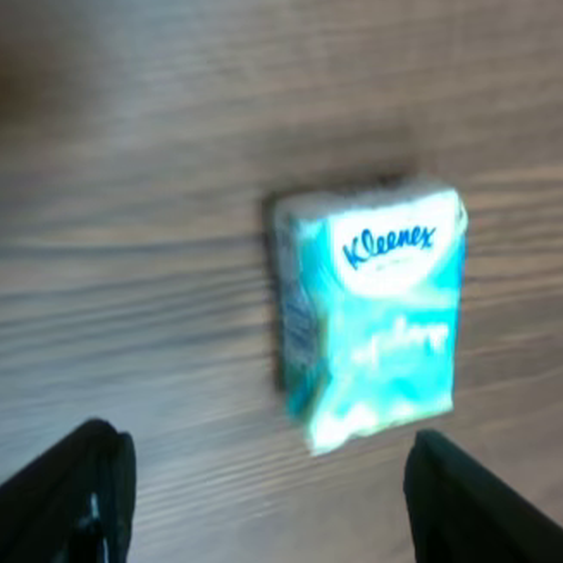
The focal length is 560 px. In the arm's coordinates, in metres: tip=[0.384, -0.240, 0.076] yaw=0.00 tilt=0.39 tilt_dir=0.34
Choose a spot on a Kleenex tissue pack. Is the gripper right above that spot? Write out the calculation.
Kleenex tissue pack: pixel (367, 243)
Going straight down, the gripper lands at: (164, 287)
Error right in the image ≈ 0.050 m
Error up in the image ≈ 0.017 m
Image right, in the arm's axes = (cos(yaw), sin(yaw)) = (cos(0.00), sin(0.00)) = (1.000, 0.000)
Image up, in the arm's axes = (-sin(yaw), cos(yaw)) = (0.000, 1.000)
Move = error right × image right + error up × image up = 0.050 × (1.000, 0.000) + 0.017 × (0.000, 1.000) = (0.050, 0.017) m
New position = tip + move = (0.384, -0.240) + (0.050, 0.017) = (0.434, -0.223) m
Distance to move = √(0.050² + 0.017²) = 0.053 m
Lined up (within 0.02 m)? 0.053 ≥ 0.02, so no
